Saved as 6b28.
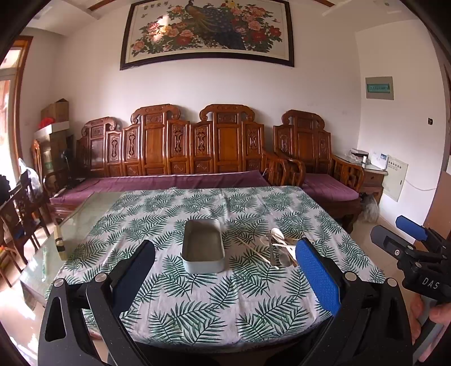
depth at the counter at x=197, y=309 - 0.35 meters
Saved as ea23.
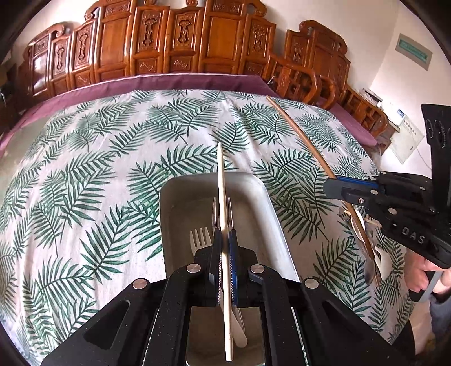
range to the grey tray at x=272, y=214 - 0.19 meters
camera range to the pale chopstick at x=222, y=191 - 0.15 meters
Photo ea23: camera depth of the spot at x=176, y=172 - 0.26 meters
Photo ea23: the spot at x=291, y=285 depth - 0.07 meters
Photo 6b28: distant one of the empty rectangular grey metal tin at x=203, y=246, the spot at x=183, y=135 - The spot at x=183, y=135
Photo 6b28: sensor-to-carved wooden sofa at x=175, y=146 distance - 1.54 meters
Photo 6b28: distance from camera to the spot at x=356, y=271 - 0.41 meters
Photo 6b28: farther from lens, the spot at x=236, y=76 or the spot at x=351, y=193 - The spot at x=236, y=76
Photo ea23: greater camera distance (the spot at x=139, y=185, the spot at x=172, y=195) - The spot at x=139, y=185
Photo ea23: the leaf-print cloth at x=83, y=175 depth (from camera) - 0.23 meters
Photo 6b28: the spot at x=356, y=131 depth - 1.65 meters
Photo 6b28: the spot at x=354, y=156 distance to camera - 1.57 meters
